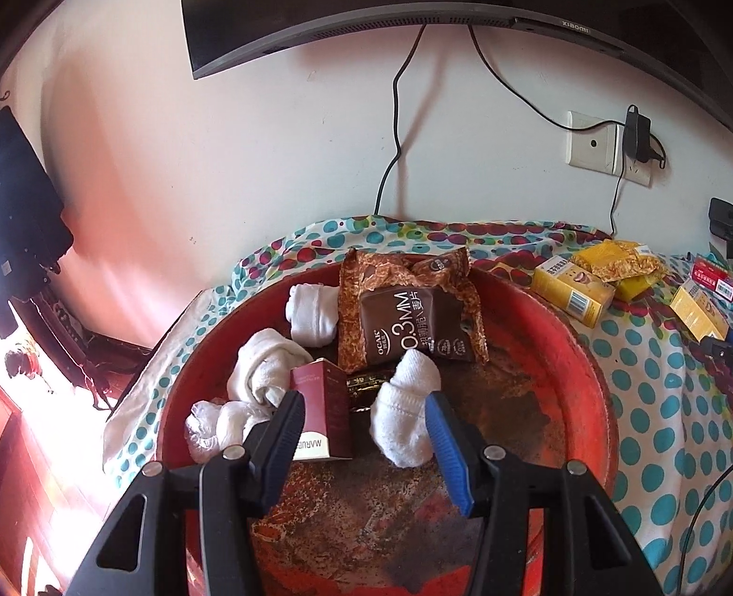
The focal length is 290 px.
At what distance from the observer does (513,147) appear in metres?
0.338

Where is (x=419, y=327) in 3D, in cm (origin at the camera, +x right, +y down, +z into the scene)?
(4.1, 2.3, 22.3)

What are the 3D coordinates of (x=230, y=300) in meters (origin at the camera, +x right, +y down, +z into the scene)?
(-0.293, 0.001, 0.579)

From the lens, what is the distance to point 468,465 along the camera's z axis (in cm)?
6.5

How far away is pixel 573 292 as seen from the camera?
0.234 metres

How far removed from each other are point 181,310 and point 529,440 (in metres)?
0.938

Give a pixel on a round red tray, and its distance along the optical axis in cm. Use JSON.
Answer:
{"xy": [586, 370], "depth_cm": 16.2}

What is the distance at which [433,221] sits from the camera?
0.448 meters

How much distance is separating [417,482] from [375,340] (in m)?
0.112

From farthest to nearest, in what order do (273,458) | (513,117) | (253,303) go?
(513,117) > (253,303) > (273,458)

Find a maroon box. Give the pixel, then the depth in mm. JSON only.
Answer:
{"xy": [321, 408], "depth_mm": 160}

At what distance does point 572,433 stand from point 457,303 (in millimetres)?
138

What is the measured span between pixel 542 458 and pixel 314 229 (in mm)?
437

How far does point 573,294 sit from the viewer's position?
0.772ft

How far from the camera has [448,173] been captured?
393mm

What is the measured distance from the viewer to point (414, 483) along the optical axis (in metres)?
0.155

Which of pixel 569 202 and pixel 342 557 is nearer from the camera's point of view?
pixel 342 557

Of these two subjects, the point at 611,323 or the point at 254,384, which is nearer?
the point at 254,384

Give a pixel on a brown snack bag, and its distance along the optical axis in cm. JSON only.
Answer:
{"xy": [407, 323], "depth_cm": 22.4}

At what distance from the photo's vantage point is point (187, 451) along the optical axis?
16.2cm

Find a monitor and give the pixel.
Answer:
(416, 20)
